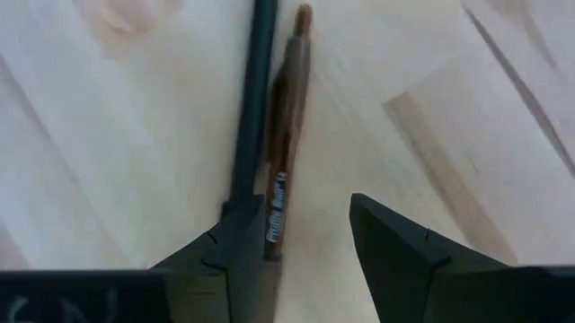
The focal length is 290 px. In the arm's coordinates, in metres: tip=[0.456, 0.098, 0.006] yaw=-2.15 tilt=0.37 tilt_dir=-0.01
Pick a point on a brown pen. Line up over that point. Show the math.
Brown pen: at (290, 83)
Spot straight below the gripper: (318, 205)
Error right in the image: about -0.010 m
Error up in the image: about 0.048 m
Image right, in the arm's axes = (cos(yaw), sin(yaw)) = (cos(-2.15), sin(-2.15)) = (-0.547, -0.837)
Image up, in the arm's axes = (-sin(yaw), cos(yaw)) = (0.837, -0.547)
Move = error right * image right + error up * image up = -0.010 * (-0.547, -0.837) + 0.048 * (0.837, -0.547) = (0.046, -0.018) m
Target = tip + move = (0.456, 0.098) + (0.046, -0.018) = (0.502, 0.080) m
Distance to move = sqrt(0.046^2 + (-0.018)^2) = 0.049 m
Lined up to begin with (within 0.02 m)? 0.049 >= 0.02, so no
